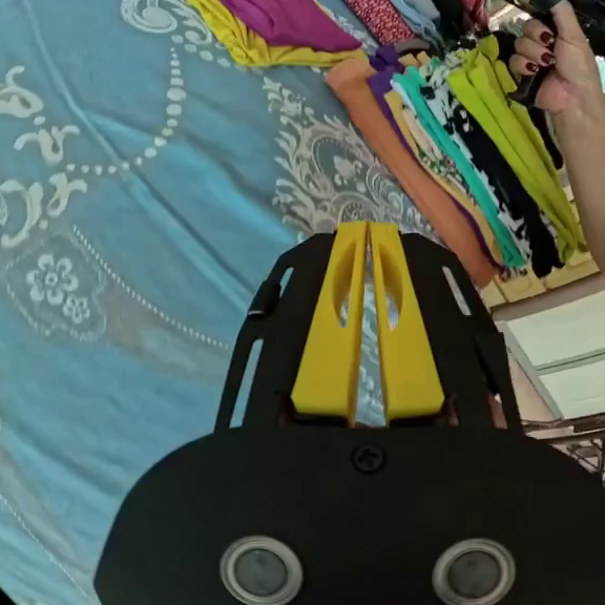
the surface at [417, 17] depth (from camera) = 491 mm.
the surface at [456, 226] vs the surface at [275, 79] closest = The surface at [275, 79].
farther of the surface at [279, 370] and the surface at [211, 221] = The surface at [211, 221].
